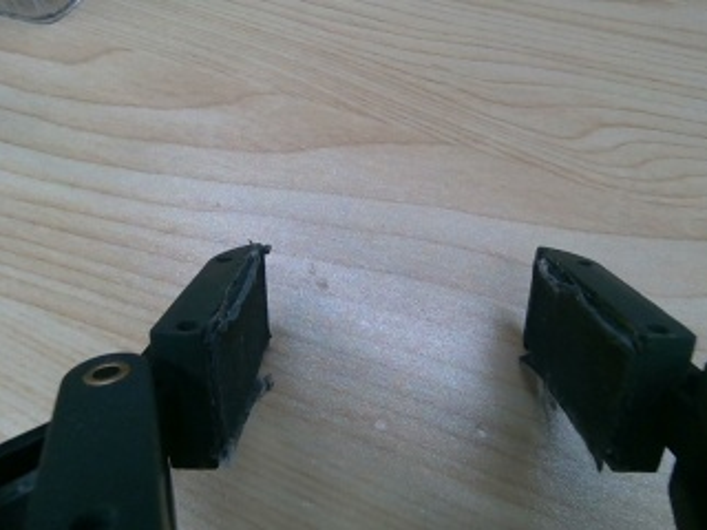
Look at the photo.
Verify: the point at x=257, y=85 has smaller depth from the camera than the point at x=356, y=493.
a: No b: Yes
a
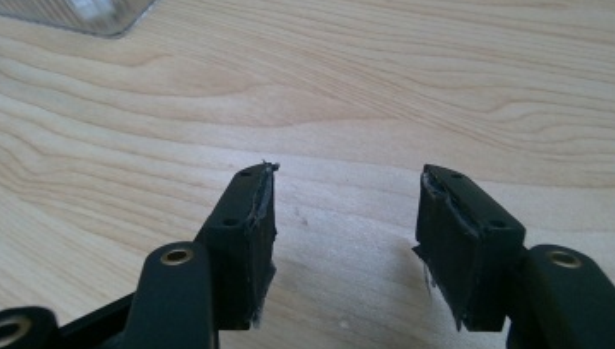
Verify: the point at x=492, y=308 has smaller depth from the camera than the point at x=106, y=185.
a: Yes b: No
a
